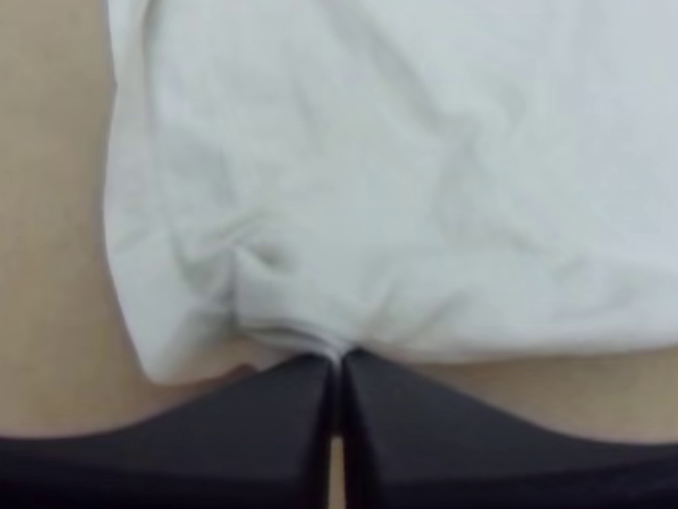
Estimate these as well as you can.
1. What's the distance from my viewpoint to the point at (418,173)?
16.7 centimeters
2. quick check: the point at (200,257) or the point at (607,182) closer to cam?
the point at (200,257)
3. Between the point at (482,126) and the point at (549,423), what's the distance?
10.6 centimeters
